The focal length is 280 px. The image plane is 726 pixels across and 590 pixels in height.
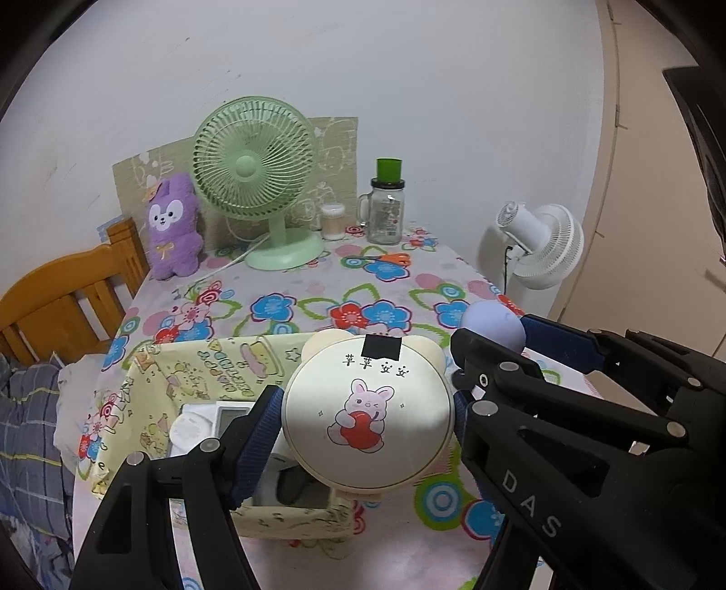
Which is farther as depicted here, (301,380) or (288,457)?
(288,457)

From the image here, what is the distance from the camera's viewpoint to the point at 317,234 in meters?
0.65

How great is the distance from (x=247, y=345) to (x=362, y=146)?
0.57 metres

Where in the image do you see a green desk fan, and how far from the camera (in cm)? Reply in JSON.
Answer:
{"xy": [257, 182], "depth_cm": 37.1}

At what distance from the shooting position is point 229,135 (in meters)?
0.32

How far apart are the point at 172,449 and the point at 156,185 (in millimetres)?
550

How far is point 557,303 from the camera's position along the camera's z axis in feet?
3.90

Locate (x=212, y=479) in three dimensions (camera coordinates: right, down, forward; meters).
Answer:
(-0.041, 0.044, 0.058)

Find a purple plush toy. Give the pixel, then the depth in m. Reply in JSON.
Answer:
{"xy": [173, 227], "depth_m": 0.451}

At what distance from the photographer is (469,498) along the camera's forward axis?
20.6 centimetres

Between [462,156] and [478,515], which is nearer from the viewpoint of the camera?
[478,515]

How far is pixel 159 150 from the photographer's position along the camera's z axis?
40.7 cm

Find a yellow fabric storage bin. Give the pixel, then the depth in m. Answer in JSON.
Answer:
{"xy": [191, 377], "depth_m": 0.236}

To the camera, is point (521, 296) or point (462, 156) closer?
point (462, 156)

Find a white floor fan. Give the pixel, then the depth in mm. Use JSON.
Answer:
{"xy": [540, 245], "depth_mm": 689}

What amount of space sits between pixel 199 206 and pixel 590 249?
1.45 meters

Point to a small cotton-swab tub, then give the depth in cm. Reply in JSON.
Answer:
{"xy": [332, 221], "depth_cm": 59.9}

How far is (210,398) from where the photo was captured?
0.840 ft

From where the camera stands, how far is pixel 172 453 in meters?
0.21

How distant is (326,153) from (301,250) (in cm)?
25.4

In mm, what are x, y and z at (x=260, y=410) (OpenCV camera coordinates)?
(-39, 35, 95)

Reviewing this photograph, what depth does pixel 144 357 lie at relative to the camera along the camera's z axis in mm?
207
